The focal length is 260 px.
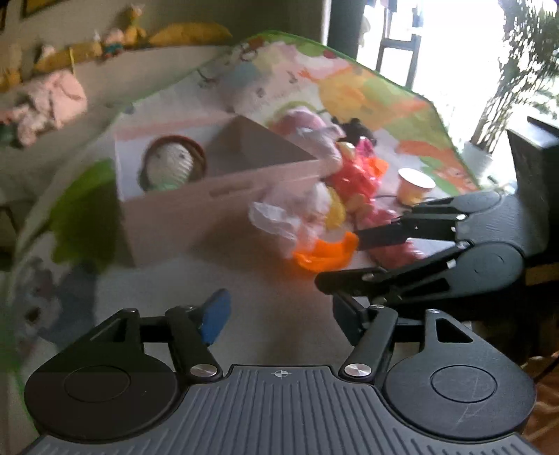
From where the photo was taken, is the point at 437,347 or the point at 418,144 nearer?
the point at 437,347

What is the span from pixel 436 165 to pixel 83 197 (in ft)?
2.204

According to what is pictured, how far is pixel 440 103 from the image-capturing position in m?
2.130

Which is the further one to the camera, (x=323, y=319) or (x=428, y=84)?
(x=428, y=84)

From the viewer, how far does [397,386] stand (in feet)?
0.169

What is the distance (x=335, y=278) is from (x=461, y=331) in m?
0.102

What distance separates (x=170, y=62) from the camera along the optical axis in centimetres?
98.1

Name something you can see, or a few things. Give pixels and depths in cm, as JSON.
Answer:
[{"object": "pink box", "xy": [217, 196], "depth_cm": 21.1}, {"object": "orange cup", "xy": [325, 252], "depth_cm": 20.8}, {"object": "crochet doll", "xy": [171, 165], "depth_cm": 24.2}]

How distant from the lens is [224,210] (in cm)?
22.4

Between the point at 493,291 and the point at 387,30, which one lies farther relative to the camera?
the point at 387,30

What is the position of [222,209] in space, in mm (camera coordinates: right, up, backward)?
(-50, 20, -222)

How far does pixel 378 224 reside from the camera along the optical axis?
268 mm

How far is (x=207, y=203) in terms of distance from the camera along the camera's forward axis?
20.9cm

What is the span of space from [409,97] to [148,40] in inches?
45.93

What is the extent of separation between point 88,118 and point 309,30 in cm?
100.3

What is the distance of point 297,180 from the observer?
25.5cm

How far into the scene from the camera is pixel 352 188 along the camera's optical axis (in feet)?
0.933

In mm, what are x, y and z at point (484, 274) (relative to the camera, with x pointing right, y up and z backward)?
(101, -21, -100)
